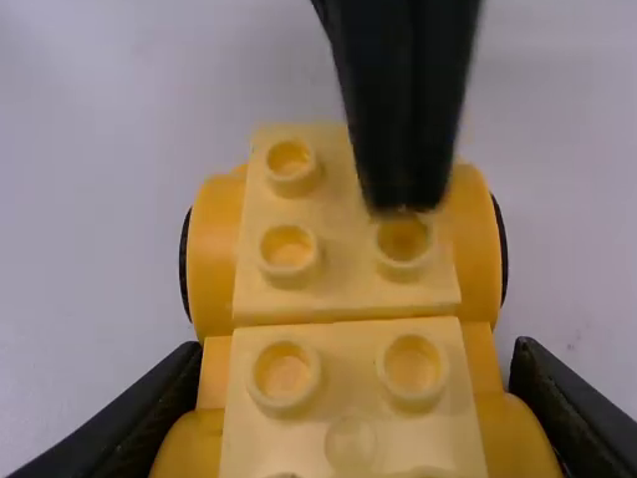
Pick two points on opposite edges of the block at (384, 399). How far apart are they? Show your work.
Physical size: about 3.1 cm
Edge pixels: (228, 399), (473, 399)
Apparent size = 473 - 228 = 245 px
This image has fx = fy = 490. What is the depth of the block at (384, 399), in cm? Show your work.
Distance = focal length * physical size / apparent size = 490 * 3.1 / 245 = 6.2 cm
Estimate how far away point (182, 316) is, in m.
0.112
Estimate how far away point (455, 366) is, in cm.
6.4
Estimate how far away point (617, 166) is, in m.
0.135
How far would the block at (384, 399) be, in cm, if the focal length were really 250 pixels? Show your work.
Distance = focal length * physical size / apparent size = 250 * 3.1 / 245 = 3.2 cm
